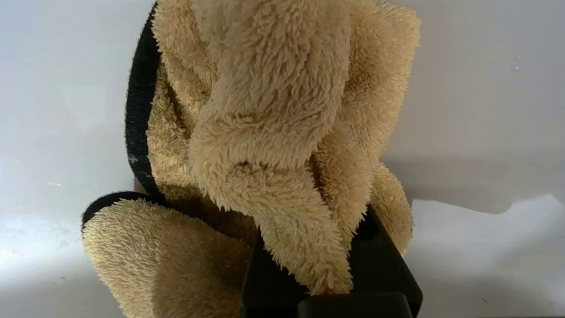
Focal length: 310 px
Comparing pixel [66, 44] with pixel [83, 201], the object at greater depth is pixel [83, 201].
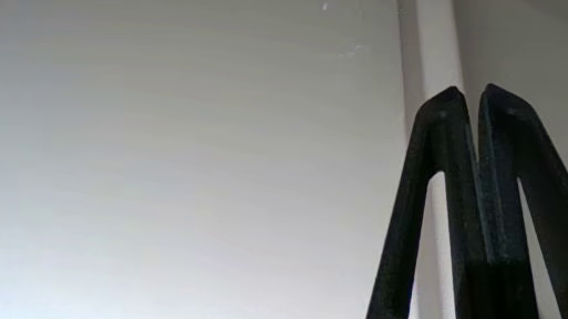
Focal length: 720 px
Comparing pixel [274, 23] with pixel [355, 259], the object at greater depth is pixel [274, 23].
